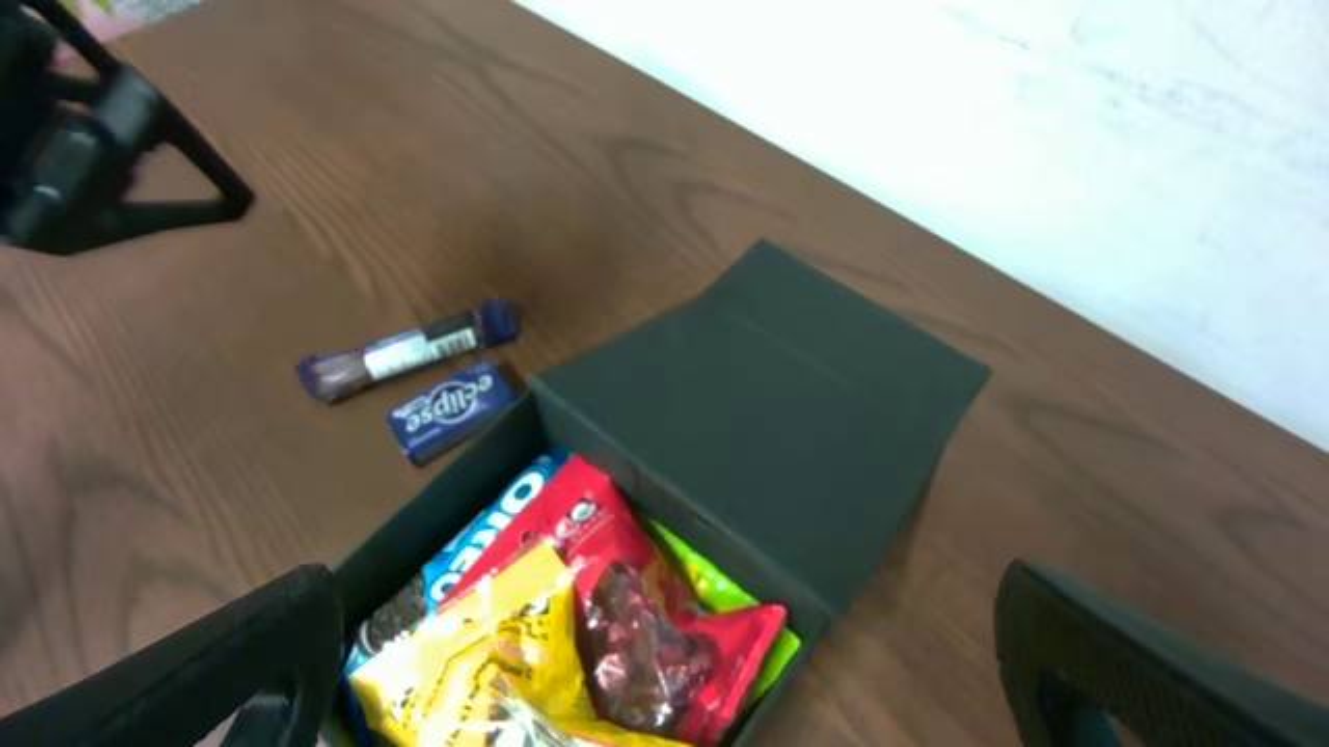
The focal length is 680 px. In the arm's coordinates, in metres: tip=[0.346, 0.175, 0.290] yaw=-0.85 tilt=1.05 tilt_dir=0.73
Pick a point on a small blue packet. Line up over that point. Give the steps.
Small blue packet: at (445, 413)
Where the gripper would land: below the picture
Error right in the picture ≈ -0.144 m
Error up in the picture ≈ 0.200 m
Picture right, in the arm's axes = (cos(yaw), sin(yaw)) = (cos(-0.85), sin(-0.85)) = (0.660, -0.751)
Picture up, in the arm's axes = (-sin(yaw), cos(yaw)) = (0.751, 0.660)
Move = error right × picture right + error up × picture up = -0.144 × (0.660, -0.751) + 0.200 × (0.751, 0.660) = (0.055, 0.240) m
Target = tip + move = (0.346, 0.175) + (0.055, 0.240) = (0.401, 0.415) m
Length of the move = √(0.055² + 0.240²) = 0.246 m
Lined up already (within 0.02 m)? 0.246 ≥ 0.02, so no
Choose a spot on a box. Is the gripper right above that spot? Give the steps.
Box: at (763, 413)
Where the gripper would land: below the picture
Error right in the picture ≈ 0.059 m
Error up in the picture ≈ 0.196 m
Picture right, in the arm's axes = (cos(yaw), sin(yaw)) = (cos(-0.85), sin(-0.85)) = (0.660, -0.751)
Picture up, in the arm's axes = (-sin(yaw), cos(yaw)) = (0.751, 0.660)
Move = error right × picture right + error up × picture up = 0.059 × (0.660, -0.751) + 0.196 × (0.751, 0.660) = (0.186, 0.085) m
Target = tip + move = (0.346, 0.175) + (0.186, 0.085) = (0.532, 0.260) m
Length of the move = √(0.186² + 0.085²) = 0.205 m
Lined up (within 0.02 m)? 0.205 ≥ 0.02, so no
